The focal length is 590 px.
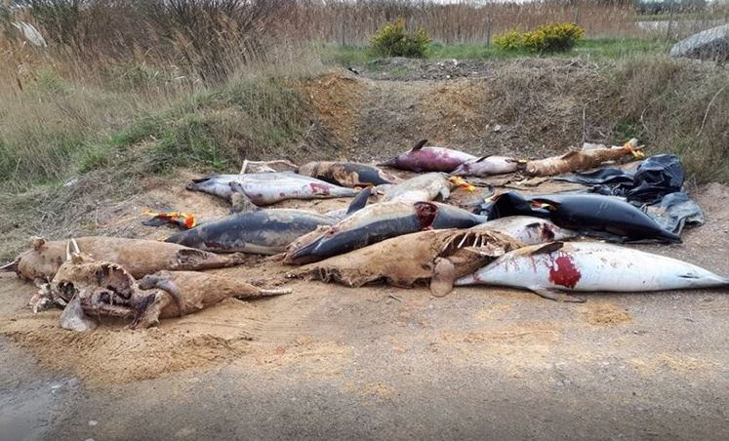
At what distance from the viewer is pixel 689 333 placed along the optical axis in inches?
157

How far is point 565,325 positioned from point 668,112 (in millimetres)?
5873

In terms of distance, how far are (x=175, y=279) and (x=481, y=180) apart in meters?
4.96

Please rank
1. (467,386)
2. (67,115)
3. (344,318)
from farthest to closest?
(67,115) → (344,318) → (467,386)

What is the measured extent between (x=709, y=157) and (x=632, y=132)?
6.95 feet

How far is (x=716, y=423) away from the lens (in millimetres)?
3092

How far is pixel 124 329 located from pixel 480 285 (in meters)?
2.73

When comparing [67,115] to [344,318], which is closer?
[344,318]

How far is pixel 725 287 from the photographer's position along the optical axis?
458cm

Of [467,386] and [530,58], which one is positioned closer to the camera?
[467,386]

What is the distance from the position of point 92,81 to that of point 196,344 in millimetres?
8426

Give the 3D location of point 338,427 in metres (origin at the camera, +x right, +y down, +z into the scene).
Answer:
(-0.14, 1.12, 3.21)

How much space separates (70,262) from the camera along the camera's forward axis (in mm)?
4762

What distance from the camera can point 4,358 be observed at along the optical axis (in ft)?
13.4

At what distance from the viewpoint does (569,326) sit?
13.6ft

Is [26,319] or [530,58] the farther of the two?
[530,58]

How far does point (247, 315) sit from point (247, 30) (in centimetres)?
820

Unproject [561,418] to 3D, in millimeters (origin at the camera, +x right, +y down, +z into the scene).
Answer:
(1062, 1064, 3188)

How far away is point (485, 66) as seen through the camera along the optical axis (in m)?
11.9

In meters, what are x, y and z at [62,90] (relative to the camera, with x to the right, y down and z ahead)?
(-5.02, -2.17, 9.86)

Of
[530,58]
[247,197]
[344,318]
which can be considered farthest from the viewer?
[530,58]

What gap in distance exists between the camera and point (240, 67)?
10.1 m

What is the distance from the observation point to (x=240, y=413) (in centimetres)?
336
